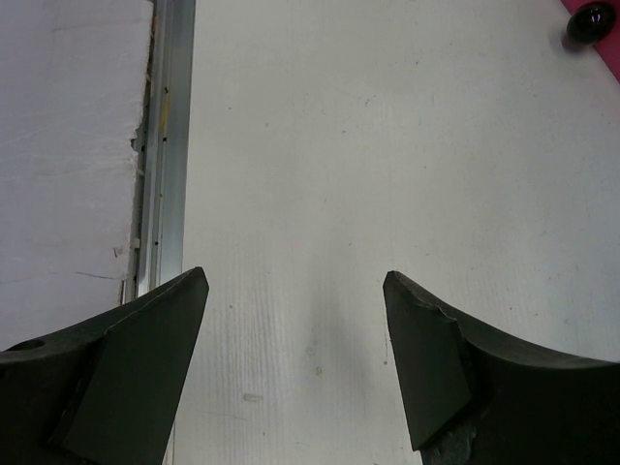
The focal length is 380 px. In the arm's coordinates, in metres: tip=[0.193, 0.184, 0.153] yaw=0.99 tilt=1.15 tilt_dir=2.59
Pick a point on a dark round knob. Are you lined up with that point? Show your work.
Dark round knob: at (593, 21)
Spot straight below the gripper: (313, 309)
Gap right in the image ≈ 0.211 m
Gap up in the image ≈ 0.210 m
Image right, in the arm's axes = (cos(yaw), sin(yaw)) = (cos(0.99), sin(0.99)) = (0.549, 0.836)
Image up, in the arm's axes = (-sin(yaw), cos(yaw)) = (-0.836, 0.549)
Move = gap right · image right + gap up · image up = 0.211 · (0.549, 0.836) + 0.210 · (-0.836, 0.549) = (-0.060, 0.292) m
Goal = tip + move = (0.193, 0.184) + (-0.060, 0.292) = (0.133, 0.476) m
Length of the move = √((-0.060)² + 0.292²) = 0.298 m
Lined up (within 0.02 m)? 0.298 ≥ 0.02, so no
